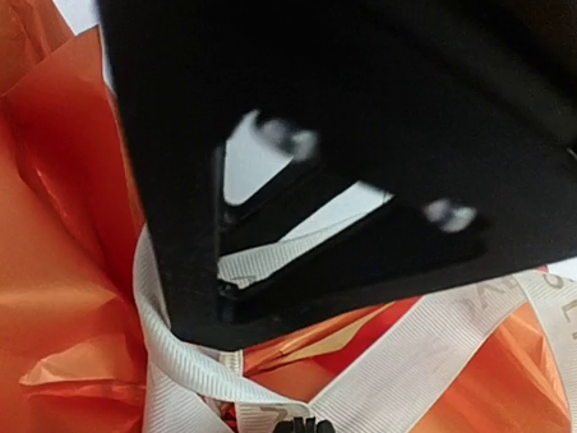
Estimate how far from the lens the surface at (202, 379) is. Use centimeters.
The surface at (202, 379) sits about 9.2 centimeters away.

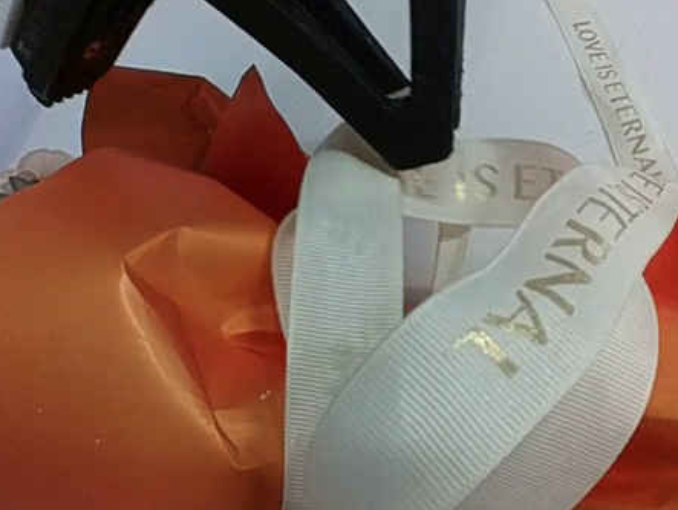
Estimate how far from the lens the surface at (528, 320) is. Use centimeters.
The surface at (528, 320) sits about 8.2 centimeters away.

